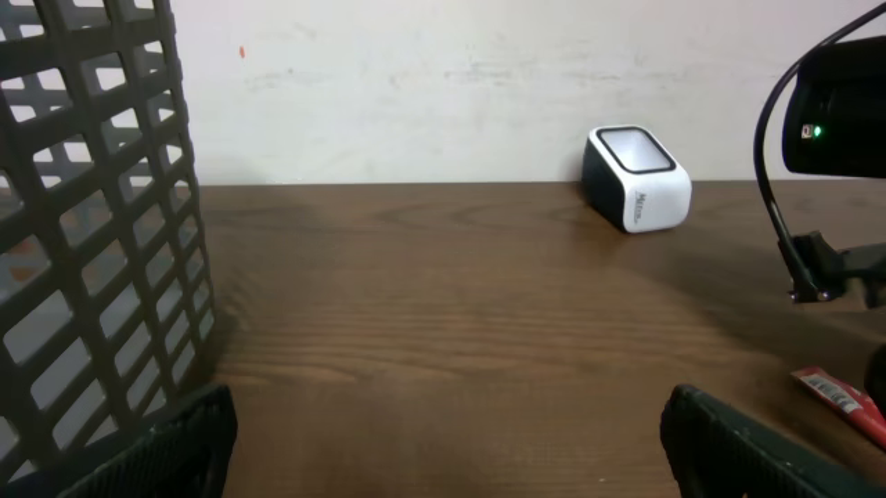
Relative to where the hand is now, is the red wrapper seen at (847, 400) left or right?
right

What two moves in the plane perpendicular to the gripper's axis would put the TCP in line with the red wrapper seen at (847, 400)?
right by 274 mm, then down by 154 mm

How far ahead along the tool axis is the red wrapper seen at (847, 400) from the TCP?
157 mm

